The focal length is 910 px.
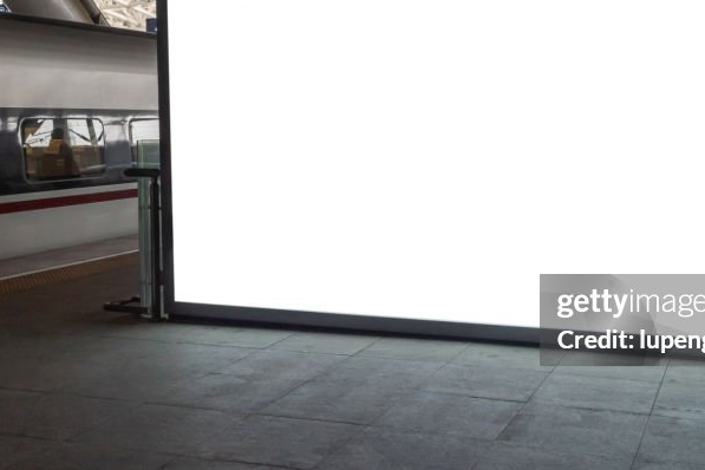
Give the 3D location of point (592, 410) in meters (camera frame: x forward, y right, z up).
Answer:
(5.14, 1.36, -1.00)

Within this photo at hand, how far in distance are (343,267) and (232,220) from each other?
3.34ft

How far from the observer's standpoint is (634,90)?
5.95 metres

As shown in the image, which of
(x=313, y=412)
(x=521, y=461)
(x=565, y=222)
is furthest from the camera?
(x=565, y=222)

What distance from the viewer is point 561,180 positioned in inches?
245

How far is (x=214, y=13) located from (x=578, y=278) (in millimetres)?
3495

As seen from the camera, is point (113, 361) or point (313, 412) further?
point (113, 361)

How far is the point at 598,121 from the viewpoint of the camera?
6.06 meters

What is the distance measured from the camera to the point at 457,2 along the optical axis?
638 centimetres

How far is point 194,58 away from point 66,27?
15.7ft

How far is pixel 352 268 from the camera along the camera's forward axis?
698 cm

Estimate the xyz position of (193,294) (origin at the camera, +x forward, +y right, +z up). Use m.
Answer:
(7.60, -1.30, -0.48)

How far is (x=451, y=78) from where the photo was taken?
6.47 m

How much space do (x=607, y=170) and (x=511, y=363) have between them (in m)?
1.46

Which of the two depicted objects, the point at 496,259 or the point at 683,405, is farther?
the point at 496,259

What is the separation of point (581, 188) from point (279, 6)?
2.70m

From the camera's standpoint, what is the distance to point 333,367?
20.2 ft

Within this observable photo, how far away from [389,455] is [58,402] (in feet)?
7.13

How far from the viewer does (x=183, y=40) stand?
7374 millimetres

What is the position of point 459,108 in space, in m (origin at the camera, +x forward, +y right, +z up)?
(6.48, 0.77, 0.91)

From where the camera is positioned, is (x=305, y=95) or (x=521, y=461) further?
(x=305, y=95)

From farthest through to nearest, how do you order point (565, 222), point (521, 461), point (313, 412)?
point (565, 222) > point (313, 412) > point (521, 461)

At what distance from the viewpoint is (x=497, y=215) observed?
6.44 meters
